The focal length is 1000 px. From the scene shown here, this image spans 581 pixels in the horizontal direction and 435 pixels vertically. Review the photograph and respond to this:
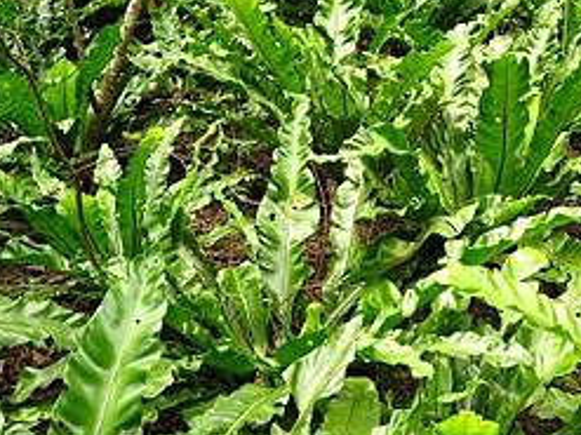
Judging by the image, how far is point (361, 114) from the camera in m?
3.35

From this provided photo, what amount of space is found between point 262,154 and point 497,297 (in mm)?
1986

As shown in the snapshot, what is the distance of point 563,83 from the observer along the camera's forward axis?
3.08m

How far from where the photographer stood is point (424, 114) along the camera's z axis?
3.23m

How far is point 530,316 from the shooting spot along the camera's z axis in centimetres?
205

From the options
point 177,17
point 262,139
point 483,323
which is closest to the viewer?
point 483,323

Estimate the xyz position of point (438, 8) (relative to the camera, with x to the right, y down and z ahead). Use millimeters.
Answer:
(727, -1033, 4855)

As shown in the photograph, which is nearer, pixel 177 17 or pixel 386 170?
pixel 386 170

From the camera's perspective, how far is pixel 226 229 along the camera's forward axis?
299 cm

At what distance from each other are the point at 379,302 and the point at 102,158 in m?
1.02

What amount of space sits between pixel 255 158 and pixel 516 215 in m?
1.32

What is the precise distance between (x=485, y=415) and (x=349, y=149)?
1221mm

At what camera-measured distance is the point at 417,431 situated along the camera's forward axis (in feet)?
6.76

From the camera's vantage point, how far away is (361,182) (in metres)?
2.98

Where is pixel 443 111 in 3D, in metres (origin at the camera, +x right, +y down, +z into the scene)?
(0.51, -0.35, 3.30)

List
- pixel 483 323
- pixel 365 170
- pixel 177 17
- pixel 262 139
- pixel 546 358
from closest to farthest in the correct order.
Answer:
pixel 546 358, pixel 483 323, pixel 365 170, pixel 262 139, pixel 177 17

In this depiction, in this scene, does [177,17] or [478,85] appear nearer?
[478,85]

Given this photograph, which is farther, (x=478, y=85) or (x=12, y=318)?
(x=478, y=85)

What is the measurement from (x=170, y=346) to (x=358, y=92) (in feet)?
3.89

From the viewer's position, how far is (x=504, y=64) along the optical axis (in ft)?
9.08

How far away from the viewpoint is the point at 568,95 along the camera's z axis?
3037mm

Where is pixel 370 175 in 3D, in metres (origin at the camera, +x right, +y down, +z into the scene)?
(0.25, -0.13, 3.09)

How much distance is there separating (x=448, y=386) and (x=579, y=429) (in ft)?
1.01
